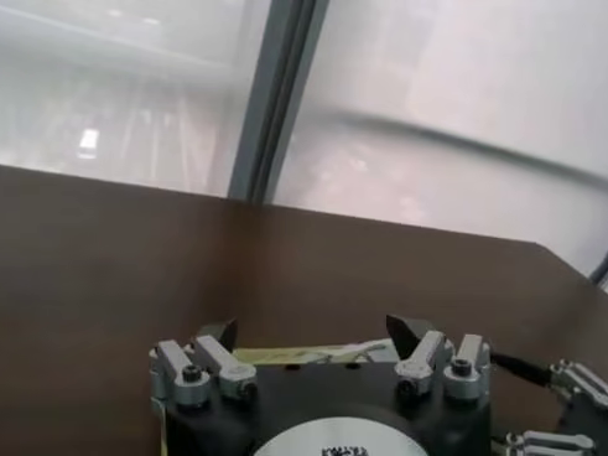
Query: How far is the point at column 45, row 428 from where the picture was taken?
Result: about 29.1 centimetres
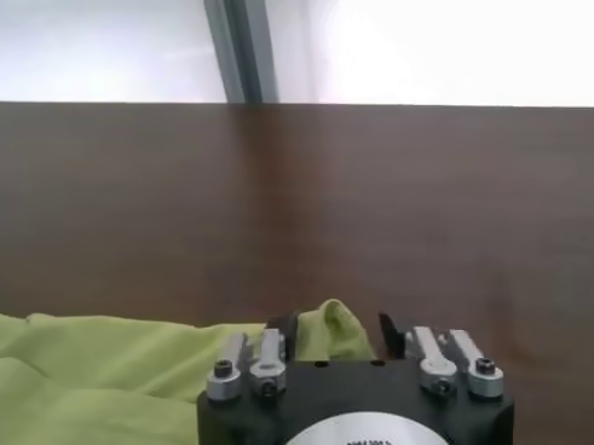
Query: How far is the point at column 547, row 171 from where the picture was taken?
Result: about 36.1 centimetres
